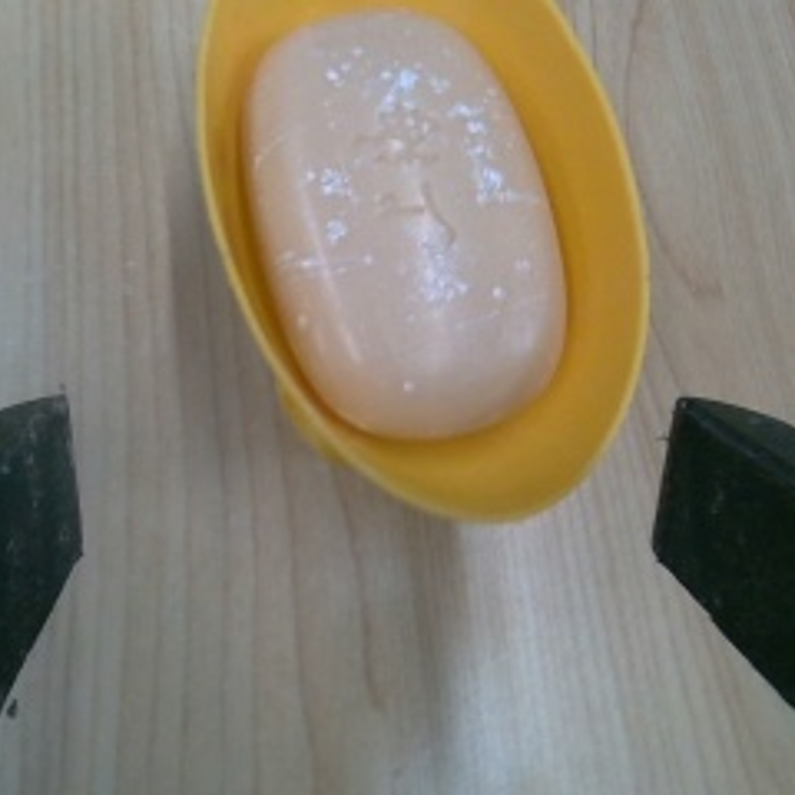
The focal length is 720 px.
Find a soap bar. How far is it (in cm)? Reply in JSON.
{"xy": [402, 203], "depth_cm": 13.2}
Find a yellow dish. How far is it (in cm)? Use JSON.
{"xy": [488, 475], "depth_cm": 12.7}
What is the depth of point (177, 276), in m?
0.18
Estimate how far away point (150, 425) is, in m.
0.17
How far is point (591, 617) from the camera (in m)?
0.17
